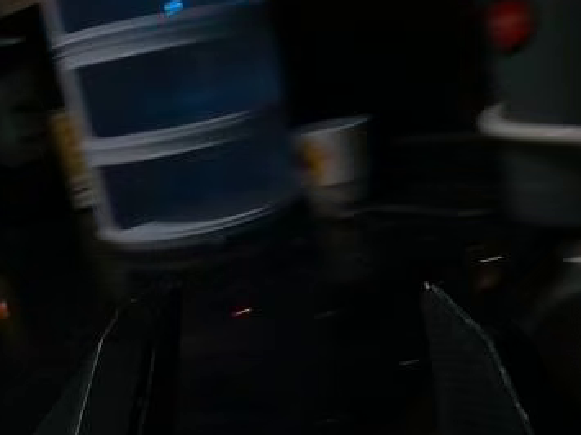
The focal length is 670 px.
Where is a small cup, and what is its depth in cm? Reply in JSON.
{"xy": [331, 147], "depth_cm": 66.5}
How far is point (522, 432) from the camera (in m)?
0.075
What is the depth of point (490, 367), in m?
0.084
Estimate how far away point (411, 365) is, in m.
0.353
